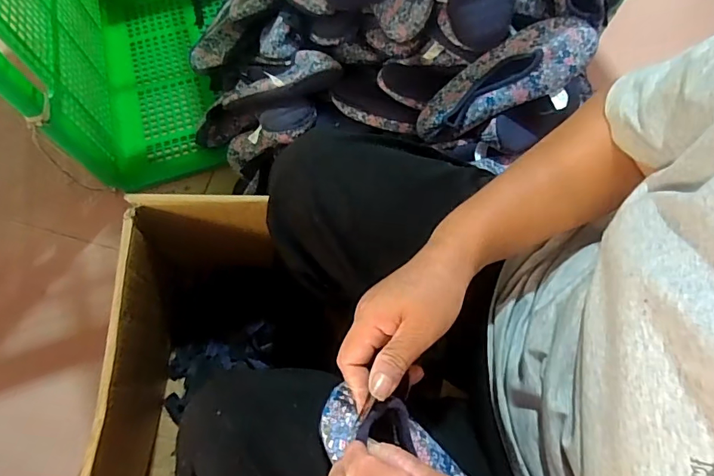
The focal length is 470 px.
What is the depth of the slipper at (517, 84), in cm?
65.3
